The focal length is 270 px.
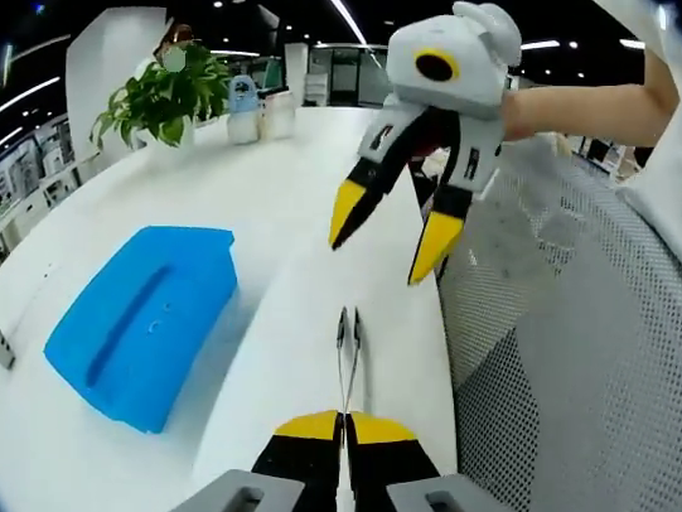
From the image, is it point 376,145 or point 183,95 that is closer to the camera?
point 376,145

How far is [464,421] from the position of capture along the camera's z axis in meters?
0.147

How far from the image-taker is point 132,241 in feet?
0.650

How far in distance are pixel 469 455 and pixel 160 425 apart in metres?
0.206

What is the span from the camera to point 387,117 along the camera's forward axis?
17.5 centimetres

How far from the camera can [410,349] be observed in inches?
7.09

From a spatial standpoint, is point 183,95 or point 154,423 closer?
point 154,423

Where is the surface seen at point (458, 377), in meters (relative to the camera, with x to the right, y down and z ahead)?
(0.093, 0.095, 0.181)

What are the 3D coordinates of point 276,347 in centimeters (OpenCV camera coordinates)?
(-4.7, 6.5, 18.1)

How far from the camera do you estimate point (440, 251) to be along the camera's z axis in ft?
0.474

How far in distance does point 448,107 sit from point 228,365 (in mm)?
234

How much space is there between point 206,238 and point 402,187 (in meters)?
0.314

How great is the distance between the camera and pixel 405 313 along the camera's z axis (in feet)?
0.683

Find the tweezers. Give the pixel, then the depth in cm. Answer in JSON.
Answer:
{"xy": [357, 331], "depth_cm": 19.4}

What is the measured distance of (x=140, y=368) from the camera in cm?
10.7

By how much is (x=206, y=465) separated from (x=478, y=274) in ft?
0.874

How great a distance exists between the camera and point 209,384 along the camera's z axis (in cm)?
15.3

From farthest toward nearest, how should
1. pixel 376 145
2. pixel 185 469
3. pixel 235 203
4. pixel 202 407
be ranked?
pixel 235 203 > pixel 376 145 > pixel 202 407 > pixel 185 469
